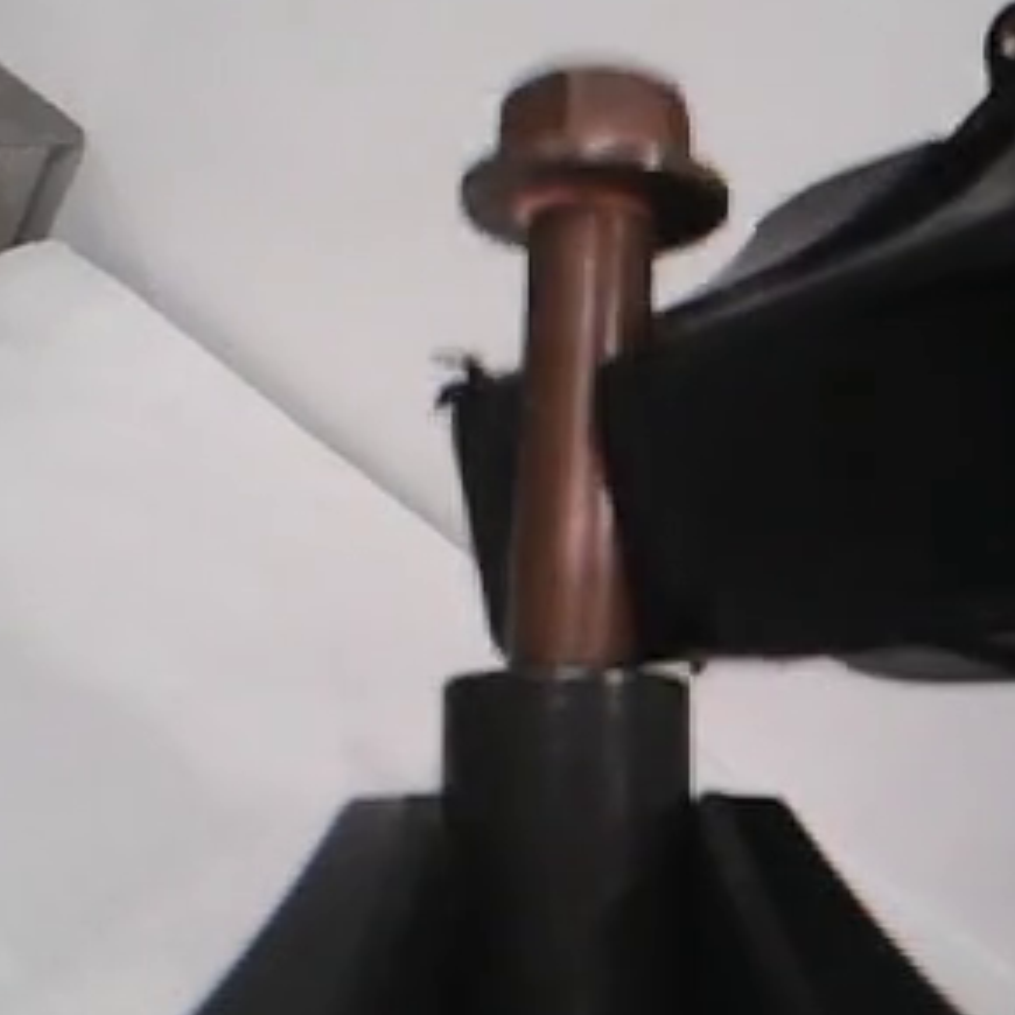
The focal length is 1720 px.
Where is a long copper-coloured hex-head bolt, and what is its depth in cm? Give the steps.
Location: (596, 183)
Edges: (595, 68), (595, 666)
Size in pixels = 666 - 68 = 598 px
True size ≈ 4.4 cm
Distance from the camera = focal length · true size / size in pixels = 1720 · 4.4 / 598 = 12.7 cm
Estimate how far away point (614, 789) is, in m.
0.111
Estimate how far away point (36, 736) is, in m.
0.586
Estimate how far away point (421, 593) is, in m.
0.787
